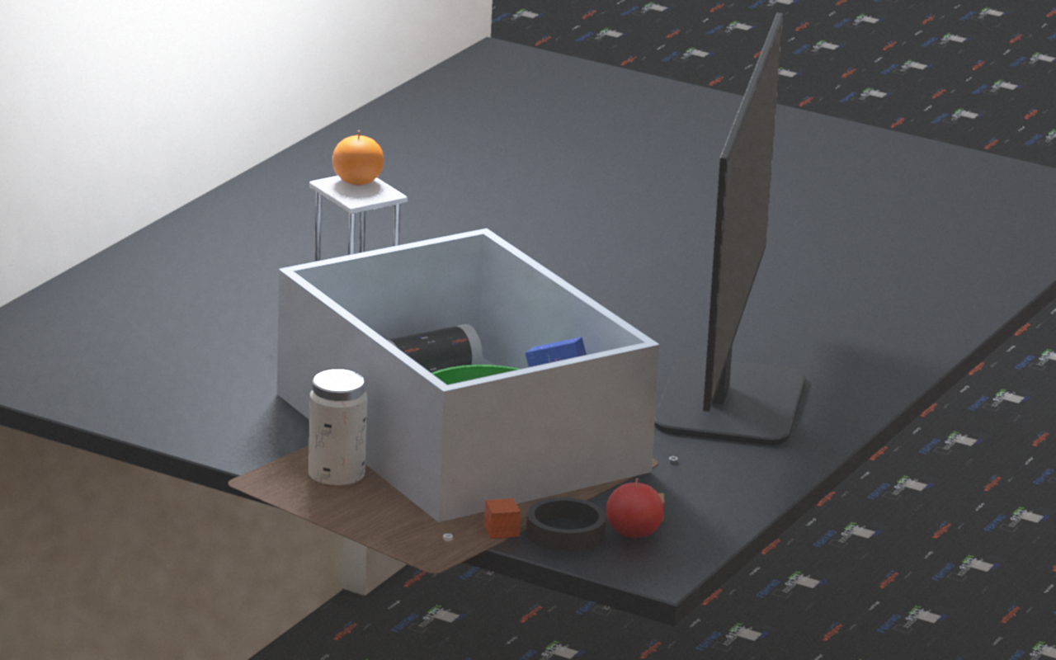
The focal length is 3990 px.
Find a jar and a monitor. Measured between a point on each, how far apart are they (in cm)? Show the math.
Jar: pixel (337, 428), depth ≈ 473.4 cm
Monitor: pixel (738, 252), depth ≈ 488.6 cm
Gap in the image plane ≈ 52.8 cm
Depth gap = 488.6 - 473.4 = 15.2 cm
Straight-line distance = sqrt(gap in the image plane^2 + depth gap^2) = sqrt(52.8^2 + 15.2^2) = 54.9 cm
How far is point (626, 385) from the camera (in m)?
4.776
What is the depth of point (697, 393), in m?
5.040
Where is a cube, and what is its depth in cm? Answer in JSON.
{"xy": [502, 518], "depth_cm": 465.7}
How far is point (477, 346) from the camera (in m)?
5.031
